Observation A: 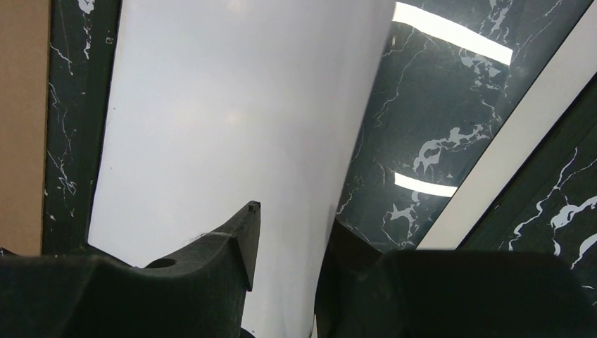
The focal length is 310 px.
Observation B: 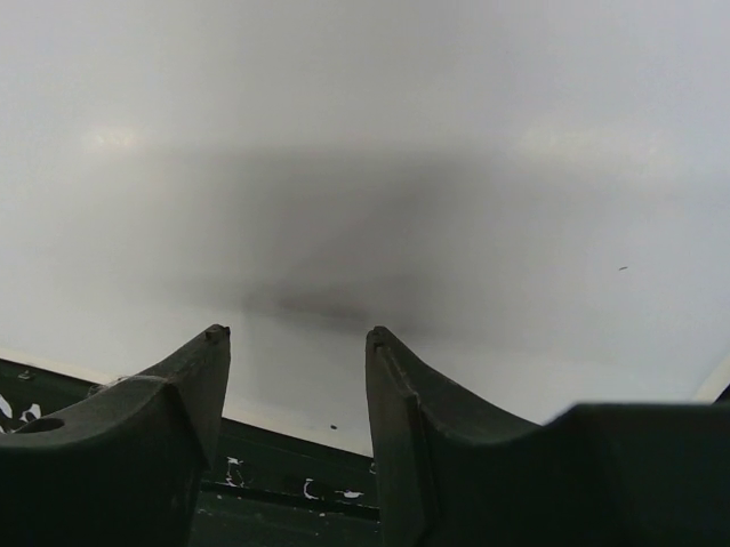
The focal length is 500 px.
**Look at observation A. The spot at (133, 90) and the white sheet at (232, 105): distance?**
87 mm

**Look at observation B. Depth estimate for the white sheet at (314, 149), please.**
135 mm

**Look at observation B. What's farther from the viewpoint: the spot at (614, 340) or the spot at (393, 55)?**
The spot at (614, 340)

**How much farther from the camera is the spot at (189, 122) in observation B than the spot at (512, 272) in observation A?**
102 mm

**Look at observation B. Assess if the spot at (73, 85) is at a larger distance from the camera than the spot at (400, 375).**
Yes

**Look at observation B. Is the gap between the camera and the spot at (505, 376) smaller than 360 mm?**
Yes

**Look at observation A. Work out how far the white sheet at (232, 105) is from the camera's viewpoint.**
238 mm

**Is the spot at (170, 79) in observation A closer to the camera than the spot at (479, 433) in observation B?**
No

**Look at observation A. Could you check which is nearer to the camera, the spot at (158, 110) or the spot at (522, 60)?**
The spot at (522, 60)

